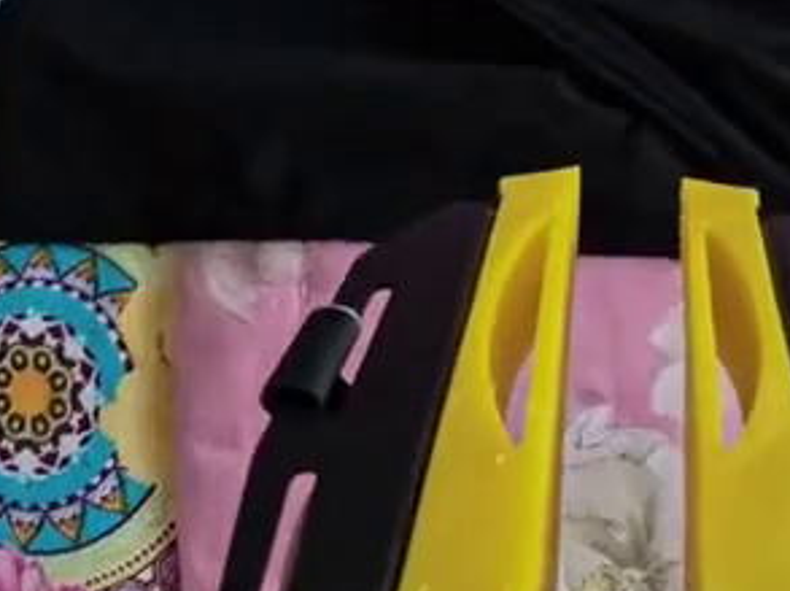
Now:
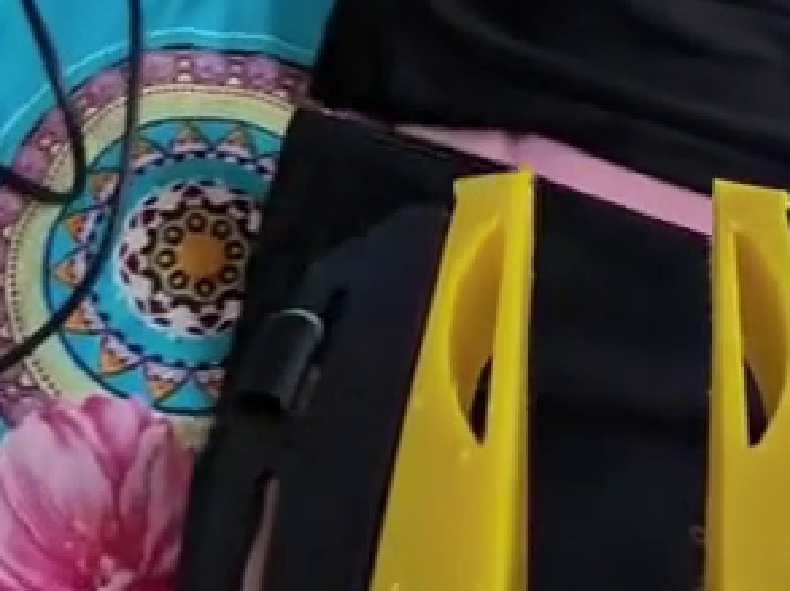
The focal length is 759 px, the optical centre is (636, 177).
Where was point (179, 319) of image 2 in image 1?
[25, 463]
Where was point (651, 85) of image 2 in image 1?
[462, 81]
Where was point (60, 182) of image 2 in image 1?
out of view
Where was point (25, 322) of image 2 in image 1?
out of view
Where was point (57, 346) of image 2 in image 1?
out of view
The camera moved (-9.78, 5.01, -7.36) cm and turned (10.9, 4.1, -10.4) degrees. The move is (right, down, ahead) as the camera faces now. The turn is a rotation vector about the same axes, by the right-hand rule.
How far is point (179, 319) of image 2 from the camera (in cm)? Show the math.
In image 1: (25, 463)
Lens distortion: too large to triangulate
Estimated depth ≈ 26.4 cm
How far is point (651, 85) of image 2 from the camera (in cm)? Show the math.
In image 1: (462, 81)
Lens distortion: small
With the camera's turn undone = (462, 81) rotated by (-10.9, -4.1, 10.4) degrees = (413, 190)
Parallax in x = 413 - 651 = -238 px
Pixels from centre = 413 - 636 = -223 px
Depth = (focal length · move right - pixels from centre · move ahead) / parallax = (759 · (-9.78) - (-223) · (-7.36)) / (-238) = (-7423.02 - 1641.28) / (-238) = -9064.3 / (-238) = 38.1 cm
